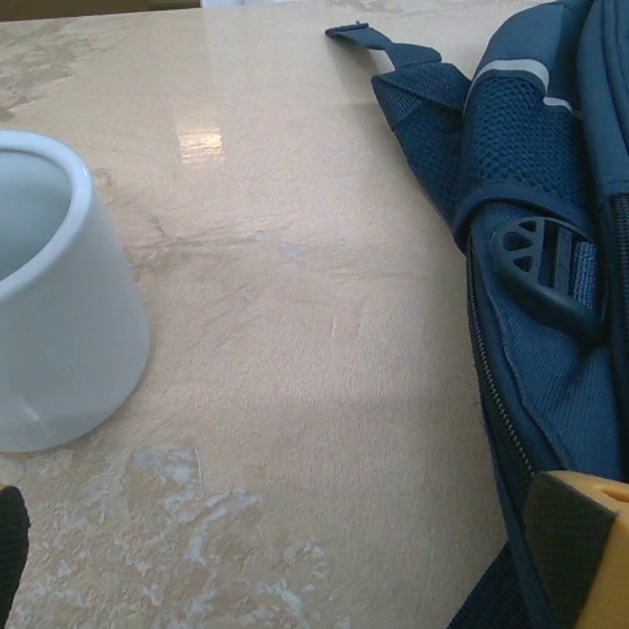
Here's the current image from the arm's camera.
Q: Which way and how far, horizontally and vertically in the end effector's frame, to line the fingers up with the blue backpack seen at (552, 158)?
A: Right by 4.0in, up by 1.6in.
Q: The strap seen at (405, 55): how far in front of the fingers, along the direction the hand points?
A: 10.3in.
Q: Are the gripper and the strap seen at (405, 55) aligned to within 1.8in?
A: No.
